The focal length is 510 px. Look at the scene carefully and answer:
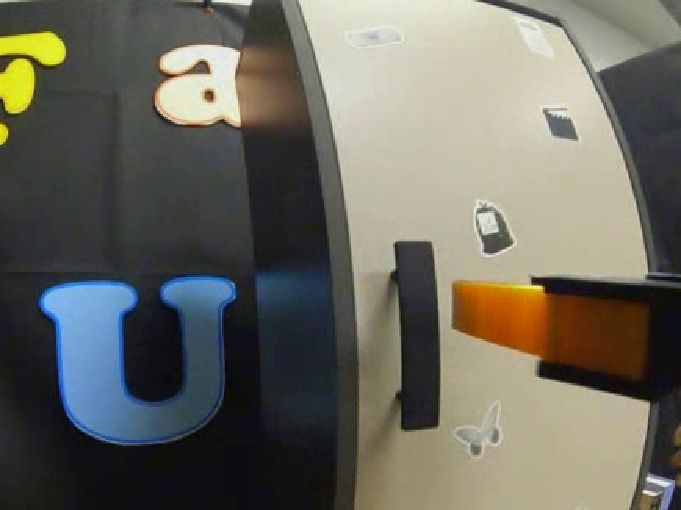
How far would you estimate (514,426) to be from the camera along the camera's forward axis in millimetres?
407

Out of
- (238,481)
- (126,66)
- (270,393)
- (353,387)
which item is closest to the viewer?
(353,387)

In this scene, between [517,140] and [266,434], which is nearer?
[517,140]

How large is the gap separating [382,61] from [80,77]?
0.666 metres

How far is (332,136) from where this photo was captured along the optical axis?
0.409 metres

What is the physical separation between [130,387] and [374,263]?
1.712ft

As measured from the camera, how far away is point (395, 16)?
0.472 m

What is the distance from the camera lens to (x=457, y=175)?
0.436m

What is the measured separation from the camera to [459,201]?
43.0cm

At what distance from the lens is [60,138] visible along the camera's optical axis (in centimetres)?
76.7

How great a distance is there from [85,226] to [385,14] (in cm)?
59.5

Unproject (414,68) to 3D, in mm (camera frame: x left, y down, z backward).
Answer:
(-86, -202, -456)

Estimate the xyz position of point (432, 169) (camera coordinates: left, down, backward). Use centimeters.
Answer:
(-8.4, -8.4, -43.0)

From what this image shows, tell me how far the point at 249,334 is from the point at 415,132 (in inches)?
19.69

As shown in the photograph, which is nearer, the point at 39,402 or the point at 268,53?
the point at 268,53

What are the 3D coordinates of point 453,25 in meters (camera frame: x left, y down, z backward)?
(-0.148, -0.281, -0.491)

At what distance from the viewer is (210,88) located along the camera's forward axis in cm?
94.7

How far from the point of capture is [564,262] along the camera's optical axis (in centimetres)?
45.2

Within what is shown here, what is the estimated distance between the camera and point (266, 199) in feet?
2.051

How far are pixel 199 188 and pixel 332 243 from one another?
52.9 cm

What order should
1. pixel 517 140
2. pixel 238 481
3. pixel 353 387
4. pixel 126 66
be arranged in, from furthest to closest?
pixel 126 66 > pixel 238 481 > pixel 517 140 > pixel 353 387

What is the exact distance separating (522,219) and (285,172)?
0.241 meters

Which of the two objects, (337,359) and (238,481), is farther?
(238,481)
